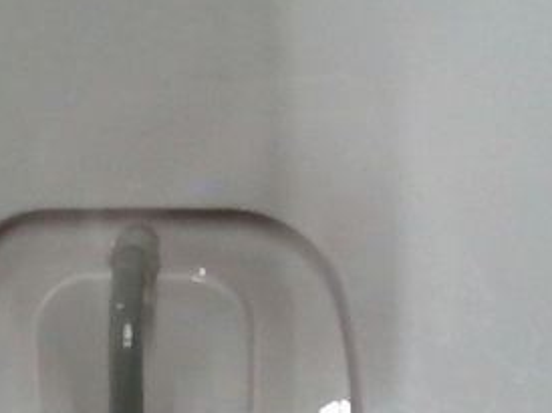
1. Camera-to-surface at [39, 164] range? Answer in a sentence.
Along the camera's viewing axis, the surface at [39, 164] is 0.157 m out.
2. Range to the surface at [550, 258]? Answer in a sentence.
The surface at [550, 258] appears at a camera distance of 0.166 m.
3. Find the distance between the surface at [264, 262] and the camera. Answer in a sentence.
The distance between the lens and the surface at [264, 262] is 0.164 m.
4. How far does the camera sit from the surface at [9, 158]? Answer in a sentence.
The camera is separated from the surface at [9, 158] by 0.157 m.
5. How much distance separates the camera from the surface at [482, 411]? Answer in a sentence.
The surface at [482, 411] appears at a camera distance of 0.170 m.
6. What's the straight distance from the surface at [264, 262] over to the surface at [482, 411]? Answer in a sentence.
The surface at [264, 262] and the surface at [482, 411] are 0.057 m apart.
